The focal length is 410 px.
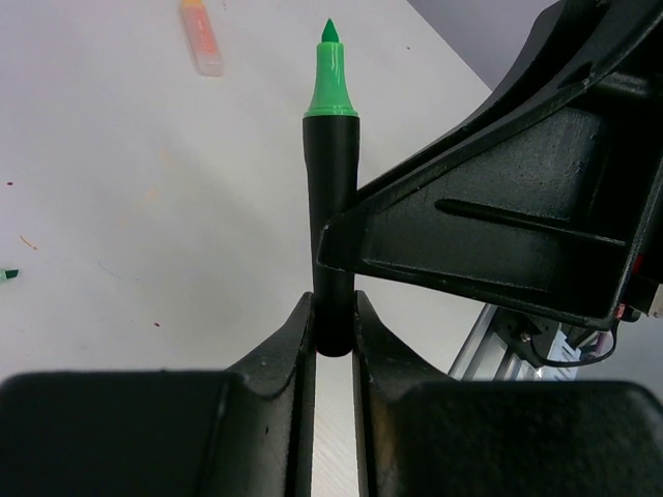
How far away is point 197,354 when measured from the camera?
284mm

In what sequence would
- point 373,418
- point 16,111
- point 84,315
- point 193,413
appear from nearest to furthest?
point 193,413 → point 373,418 → point 84,315 → point 16,111

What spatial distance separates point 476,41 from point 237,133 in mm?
465

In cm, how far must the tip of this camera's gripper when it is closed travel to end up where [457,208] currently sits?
5.9

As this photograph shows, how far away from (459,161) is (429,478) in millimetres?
87

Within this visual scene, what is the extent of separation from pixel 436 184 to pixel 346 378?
248mm

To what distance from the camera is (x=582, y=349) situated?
18.55 inches

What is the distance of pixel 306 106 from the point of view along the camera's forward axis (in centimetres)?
42.3

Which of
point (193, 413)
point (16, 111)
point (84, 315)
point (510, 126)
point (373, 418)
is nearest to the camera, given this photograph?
point (193, 413)

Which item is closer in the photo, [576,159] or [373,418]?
[373,418]

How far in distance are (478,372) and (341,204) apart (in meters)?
0.331

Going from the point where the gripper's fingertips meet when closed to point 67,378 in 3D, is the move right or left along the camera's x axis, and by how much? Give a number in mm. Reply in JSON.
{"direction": "left", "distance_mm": 22}

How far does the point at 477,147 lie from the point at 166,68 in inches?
13.63

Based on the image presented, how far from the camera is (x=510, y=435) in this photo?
3.2cm

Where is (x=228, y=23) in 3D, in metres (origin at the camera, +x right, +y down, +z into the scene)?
(-0.113, -0.236, 0.418)

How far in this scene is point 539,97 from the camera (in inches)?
4.23

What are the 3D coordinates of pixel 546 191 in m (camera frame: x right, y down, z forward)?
(0.058, -0.017, 0.112)

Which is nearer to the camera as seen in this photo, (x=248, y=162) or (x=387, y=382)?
(x=387, y=382)

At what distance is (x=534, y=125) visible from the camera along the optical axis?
10.8 cm

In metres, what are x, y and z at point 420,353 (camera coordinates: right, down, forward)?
(0.075, 0.094, 0.370)

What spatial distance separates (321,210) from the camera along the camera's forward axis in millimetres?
118

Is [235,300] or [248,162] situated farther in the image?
[248,162]

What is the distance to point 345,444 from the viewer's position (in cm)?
30.7

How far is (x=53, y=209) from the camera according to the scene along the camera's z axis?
0.278 m

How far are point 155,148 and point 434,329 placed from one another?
0.294 m

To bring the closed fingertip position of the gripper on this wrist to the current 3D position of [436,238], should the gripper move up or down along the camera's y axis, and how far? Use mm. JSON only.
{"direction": "up", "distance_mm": 22}

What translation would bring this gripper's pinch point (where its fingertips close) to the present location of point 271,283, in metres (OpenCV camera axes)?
(-0.052, 0.008, 0.181)
